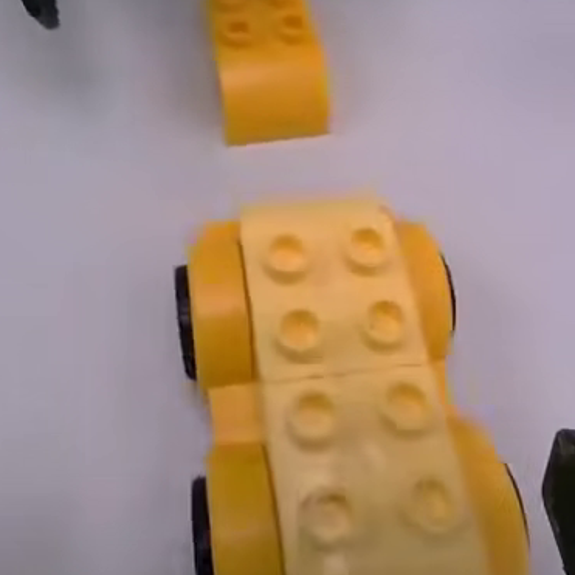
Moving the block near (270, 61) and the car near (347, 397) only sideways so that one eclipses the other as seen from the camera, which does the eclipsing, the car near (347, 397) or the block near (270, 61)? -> The car
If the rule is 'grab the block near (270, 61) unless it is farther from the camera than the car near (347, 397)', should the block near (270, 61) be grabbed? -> No
